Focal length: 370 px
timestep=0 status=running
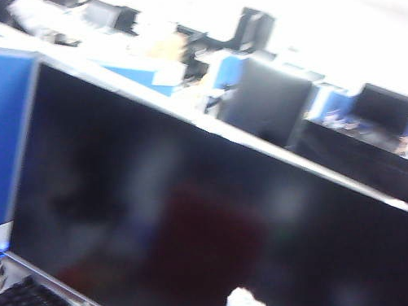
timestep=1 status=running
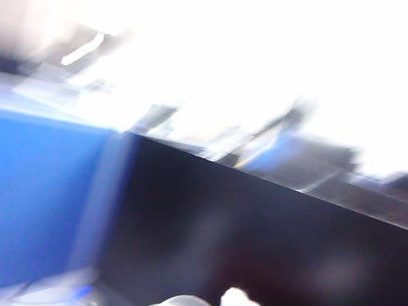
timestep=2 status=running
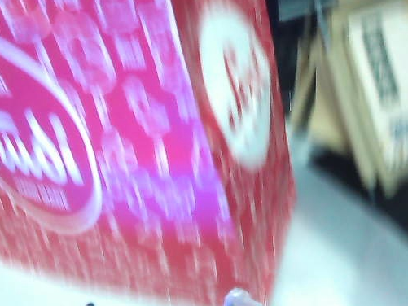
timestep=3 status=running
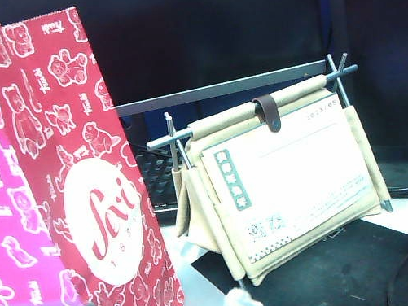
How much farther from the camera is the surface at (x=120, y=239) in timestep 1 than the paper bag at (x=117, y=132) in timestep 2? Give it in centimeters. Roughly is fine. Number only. 51
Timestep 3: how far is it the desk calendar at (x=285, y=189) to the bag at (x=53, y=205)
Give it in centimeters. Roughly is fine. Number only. 23
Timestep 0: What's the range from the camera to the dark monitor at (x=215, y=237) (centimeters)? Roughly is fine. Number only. 52
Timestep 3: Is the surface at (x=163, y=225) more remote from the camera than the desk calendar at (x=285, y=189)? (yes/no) Yes
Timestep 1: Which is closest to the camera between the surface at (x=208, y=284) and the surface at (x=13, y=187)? surface at (x=208, y=284)
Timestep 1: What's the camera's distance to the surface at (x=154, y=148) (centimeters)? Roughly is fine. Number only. 66
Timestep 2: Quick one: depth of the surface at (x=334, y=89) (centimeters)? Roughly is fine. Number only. 27
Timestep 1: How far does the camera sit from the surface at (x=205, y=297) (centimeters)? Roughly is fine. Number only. 62
